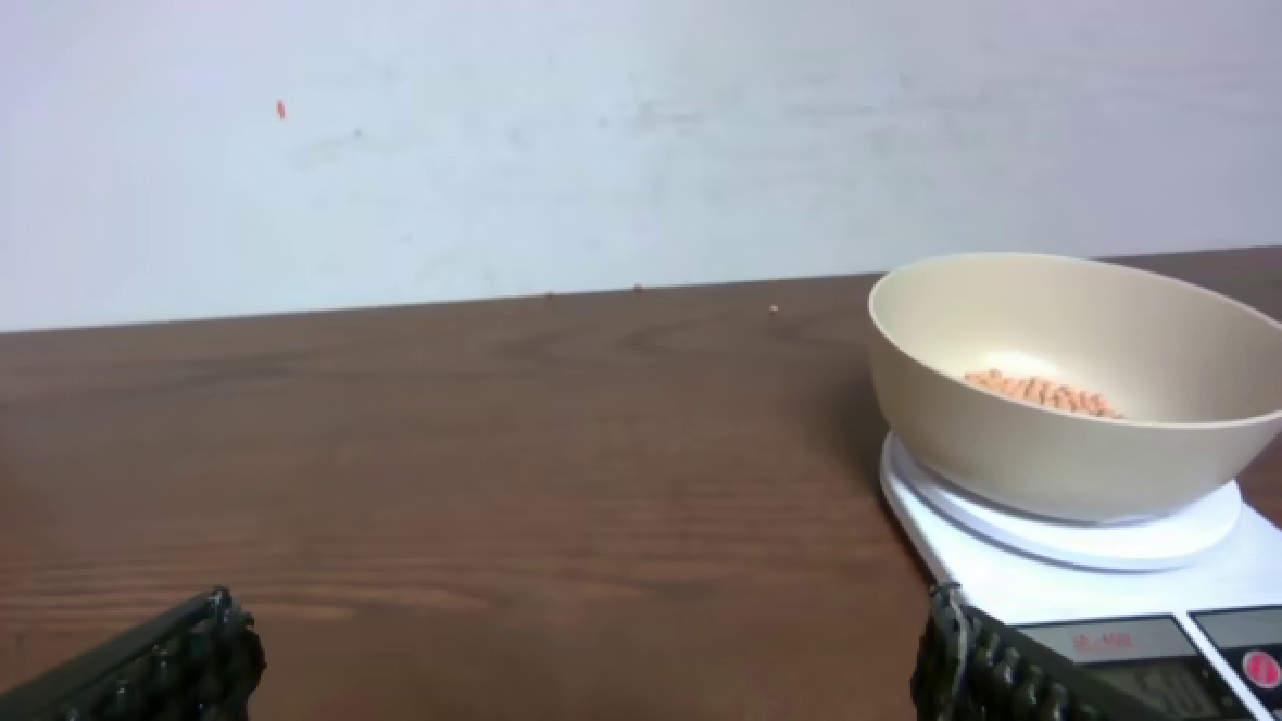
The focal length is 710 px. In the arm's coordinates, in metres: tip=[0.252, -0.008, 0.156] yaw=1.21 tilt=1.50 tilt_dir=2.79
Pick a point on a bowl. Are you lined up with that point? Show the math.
Bowl: pixel (1109, 470)
Going straight down, the gripper lands: below the picture
Error right in the picture ≈ 0.183 m
Error up in the picture ≈ 0.139 m
Picture right, in the arm's axes = (cos(yaw), sin(yaw)) = (cos(1.21), sin(1.21)) = (0.353, 0.936)
Picture up, in the arm's axes = (-sin(yaw), cos(yaw)) = (-0.936, 0.353)
Move = error right * picture right + error up * picture up = 0.183 * (0.353, 0.936) + 0.139 * (-0.936, 0.353) = (-0.066, 0.220) m
New position = tip + move = (0.252, -0.008) + (-0.066, 0.220) = (0.186, 0.212) m
Length of the move = sqrt((-0.066)^2 + 0.220^2) = 0.230 m
Lined up (within 0.02 m)? 0.230 >= 0.02, so no
